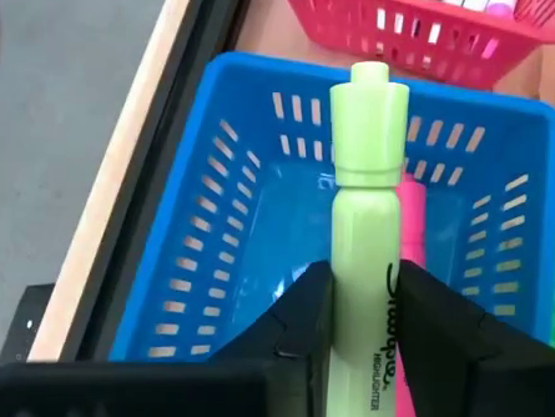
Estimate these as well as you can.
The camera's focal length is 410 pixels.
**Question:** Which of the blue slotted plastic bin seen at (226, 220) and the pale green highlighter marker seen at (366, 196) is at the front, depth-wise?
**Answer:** the pale green highlighter marker

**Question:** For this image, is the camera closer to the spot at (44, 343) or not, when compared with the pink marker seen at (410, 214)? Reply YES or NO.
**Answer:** NO

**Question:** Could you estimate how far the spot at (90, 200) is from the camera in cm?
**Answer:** 19.2 centimeters

